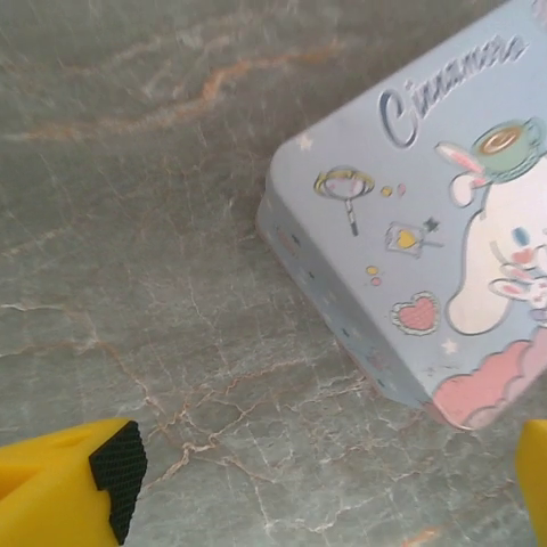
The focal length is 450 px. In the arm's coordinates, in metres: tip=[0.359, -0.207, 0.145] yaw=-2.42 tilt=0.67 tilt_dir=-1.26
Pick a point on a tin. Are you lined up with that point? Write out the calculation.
Tin: pixel (476, 228)
Spot straight below the gripper: (250, 387)
Offset right in the image ~ 0.077 m
Offset up in the image ~ 0.064 m
Image right, in the arm's axes = (cos(yaw), sin(yaw)) = (cos(-2.42), sin(-2.42)) = (-0.751, -0.661)
Image up, in the arm's axes = (-sin(yaw), cos(yaw)) = (0.661, -0.751)
Move = offset right * image right + offset up * image up = 0.077 * (-0.751, -0.661) + 0.064 * (0.661, -0.751) = (-0.016, -0.099) m
Goal = tip + move = (0.359, -0.207) + (-0.016, -0.099) = (0.343, -0.306) m
Distance to move = sqrt((-0.016)**2 + (-0.099)**2) = 0.100 m
Lined up (within 0.02 m)? 0.100 >= 0.02, so no
